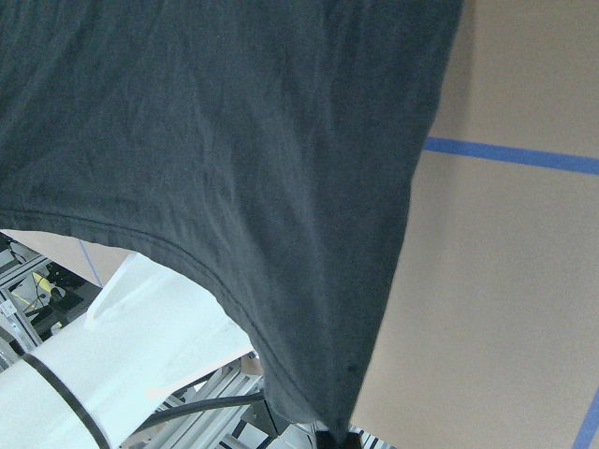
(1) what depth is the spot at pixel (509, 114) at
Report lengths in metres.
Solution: Close to 0.252 m.
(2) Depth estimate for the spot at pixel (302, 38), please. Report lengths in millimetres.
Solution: The spot at pixel (302, 38) sits about 269 mm away.
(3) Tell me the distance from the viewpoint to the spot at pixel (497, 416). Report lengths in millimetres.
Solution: Around 391 mm.
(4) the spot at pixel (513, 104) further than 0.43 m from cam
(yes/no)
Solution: No
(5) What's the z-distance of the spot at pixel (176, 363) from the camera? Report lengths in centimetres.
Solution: Its depth is about 38.5 cm.
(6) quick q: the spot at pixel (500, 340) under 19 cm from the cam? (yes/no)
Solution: No
